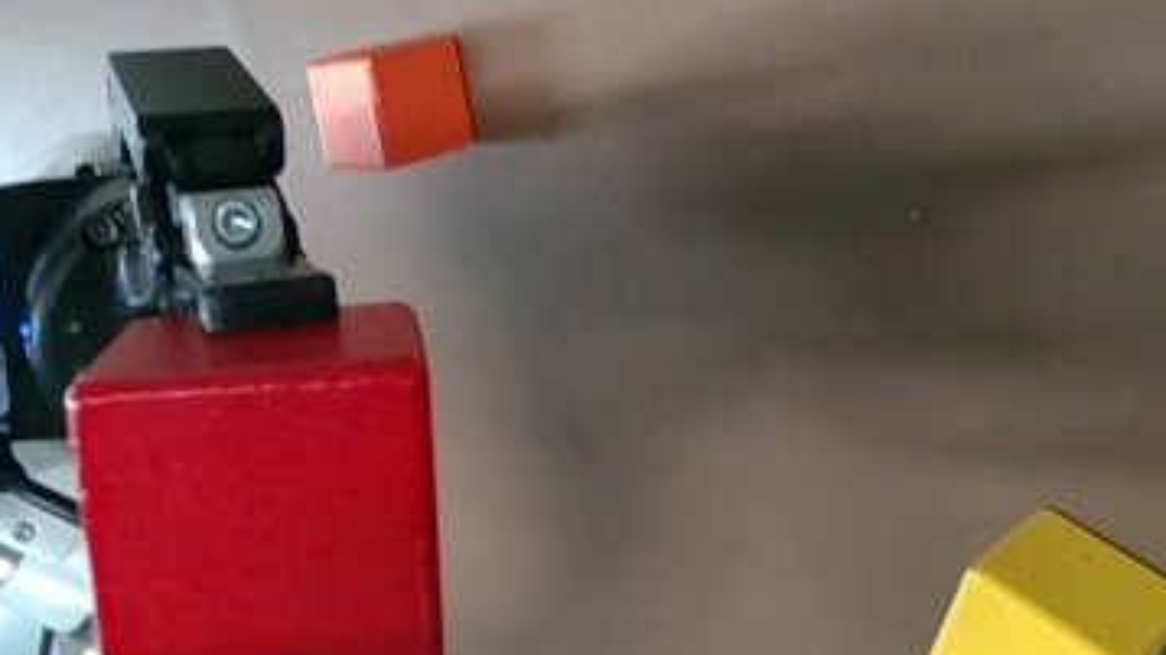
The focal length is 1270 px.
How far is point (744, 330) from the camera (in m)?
0.478
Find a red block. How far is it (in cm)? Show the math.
Location: (255, 464)
Endpoints: (83, 522), (434, 497)
Apparent size = √((434 − 83)² + (522 − 497)²) = 352 px
True size ≈ 6.6 cm
Depth = focal length × true size ÷ apparent size = 1270 × 6.6 ÷ 352 = 23.8 cm
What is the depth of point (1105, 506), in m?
0.388
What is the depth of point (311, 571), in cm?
24.1
